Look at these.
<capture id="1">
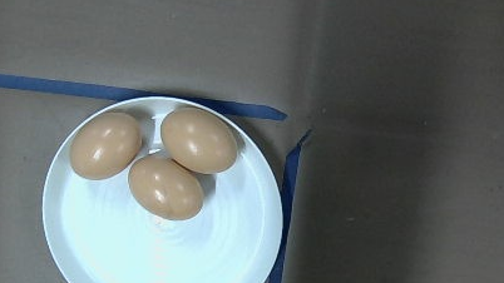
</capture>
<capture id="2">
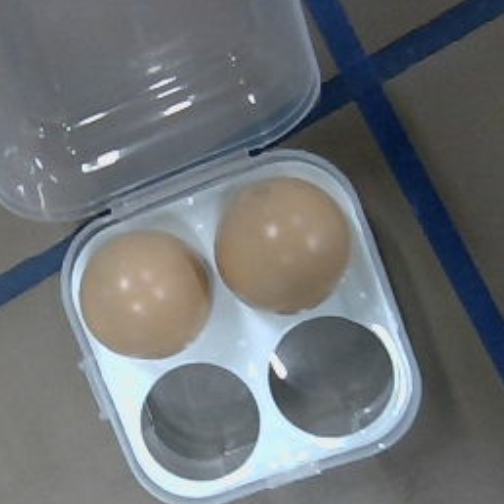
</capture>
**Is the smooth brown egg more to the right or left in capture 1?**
Left.

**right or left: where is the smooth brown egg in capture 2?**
Left.

